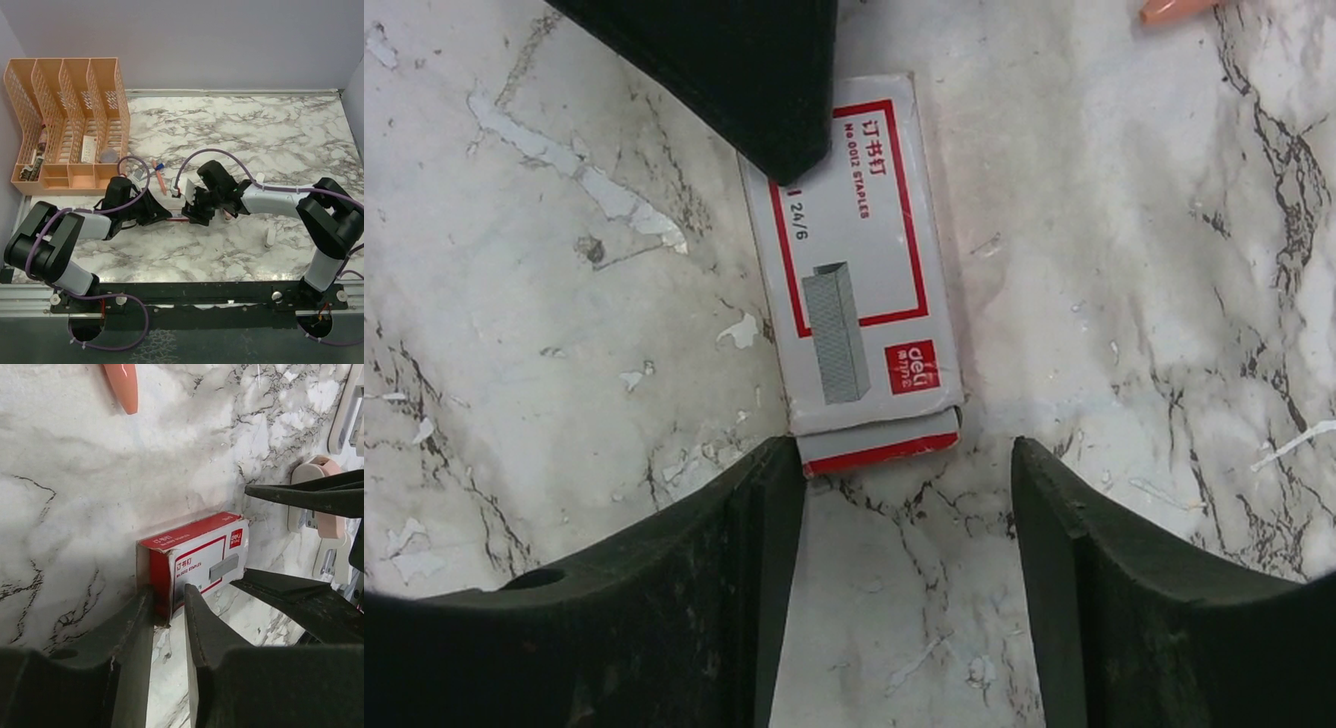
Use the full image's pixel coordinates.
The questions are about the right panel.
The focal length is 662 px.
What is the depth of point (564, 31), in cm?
13.9
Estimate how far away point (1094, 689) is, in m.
0.074
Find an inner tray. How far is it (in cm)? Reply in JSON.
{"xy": [881, 444], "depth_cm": 14.4}
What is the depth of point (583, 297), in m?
0.147
